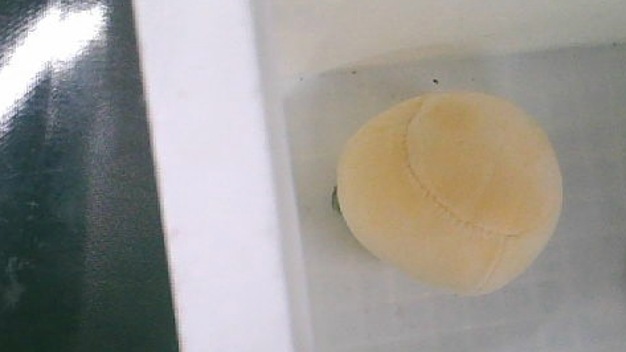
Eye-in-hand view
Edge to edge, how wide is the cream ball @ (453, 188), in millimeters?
That'd be about 84 mm.

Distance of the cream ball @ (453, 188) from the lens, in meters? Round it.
The depth is 0.23 m.

